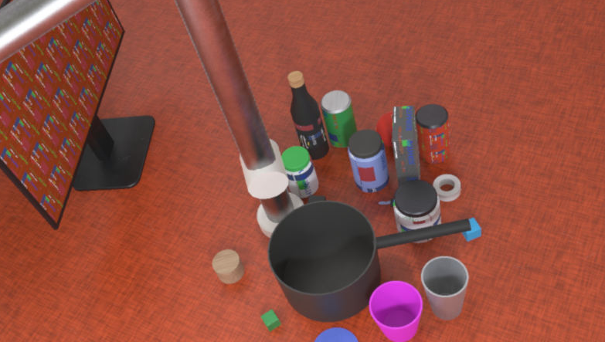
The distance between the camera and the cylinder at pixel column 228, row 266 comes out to 1.35 m.
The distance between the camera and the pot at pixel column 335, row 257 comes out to 1.36 m.
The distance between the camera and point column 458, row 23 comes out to 1.70 m.
